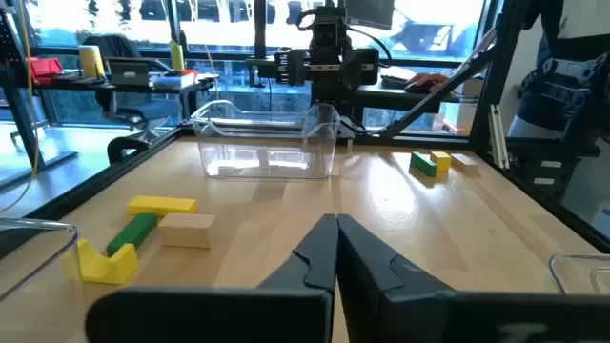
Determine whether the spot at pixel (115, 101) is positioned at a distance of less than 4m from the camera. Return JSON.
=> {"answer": true}
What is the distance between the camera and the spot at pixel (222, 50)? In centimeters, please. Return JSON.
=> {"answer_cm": 330.5}
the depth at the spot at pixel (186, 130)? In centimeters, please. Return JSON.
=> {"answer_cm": 78.8}
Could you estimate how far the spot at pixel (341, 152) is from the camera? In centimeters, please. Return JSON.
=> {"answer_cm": 71.6}
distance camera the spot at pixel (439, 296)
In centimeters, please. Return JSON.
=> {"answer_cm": 4.0}
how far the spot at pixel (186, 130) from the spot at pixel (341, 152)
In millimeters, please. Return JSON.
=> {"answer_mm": 402}
